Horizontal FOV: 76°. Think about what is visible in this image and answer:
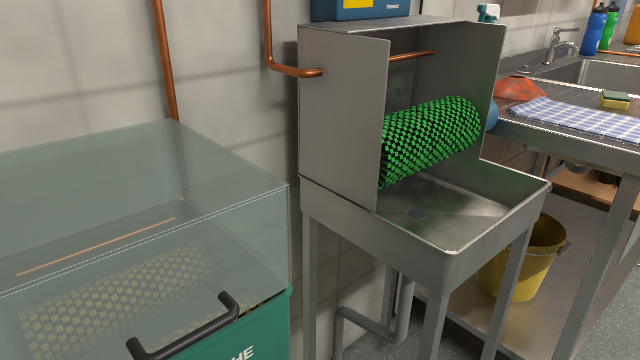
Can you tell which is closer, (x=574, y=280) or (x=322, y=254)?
(x=322, y=254)

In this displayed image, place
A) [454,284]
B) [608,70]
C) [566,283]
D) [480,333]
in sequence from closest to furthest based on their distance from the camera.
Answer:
[454,284] < [480,333] < [566,283] < [608,70]

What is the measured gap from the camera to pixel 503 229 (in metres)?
0.797

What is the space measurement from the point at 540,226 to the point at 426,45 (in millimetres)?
875

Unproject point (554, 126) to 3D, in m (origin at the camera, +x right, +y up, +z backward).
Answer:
(0.590, 0.135, -1.024)

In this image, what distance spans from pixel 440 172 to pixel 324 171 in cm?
41.3

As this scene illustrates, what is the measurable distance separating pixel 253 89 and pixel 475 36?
521 millimetres

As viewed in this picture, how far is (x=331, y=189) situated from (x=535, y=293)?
1.039 m

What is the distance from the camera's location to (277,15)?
0.820 metres

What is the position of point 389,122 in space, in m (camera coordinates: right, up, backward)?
(0.145, 0.120, -0.846)

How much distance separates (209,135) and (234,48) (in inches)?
6.91

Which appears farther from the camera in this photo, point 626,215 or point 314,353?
point 314,353

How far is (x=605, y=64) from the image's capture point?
5.945 feet

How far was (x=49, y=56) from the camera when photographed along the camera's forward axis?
0.589 meters

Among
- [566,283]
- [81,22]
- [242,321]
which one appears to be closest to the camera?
[242,321]

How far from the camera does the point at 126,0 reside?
631 millimetres

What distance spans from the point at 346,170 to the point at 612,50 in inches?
80.62

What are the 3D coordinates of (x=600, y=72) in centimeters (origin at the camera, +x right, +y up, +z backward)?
(126.4, 48.5, -183.3)

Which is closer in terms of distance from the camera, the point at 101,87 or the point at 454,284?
the point at 101,87

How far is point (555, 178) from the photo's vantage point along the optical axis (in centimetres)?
229.2

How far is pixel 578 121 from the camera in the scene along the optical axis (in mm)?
1044

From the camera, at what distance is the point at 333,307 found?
1.344 meters

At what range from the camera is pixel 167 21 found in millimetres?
682
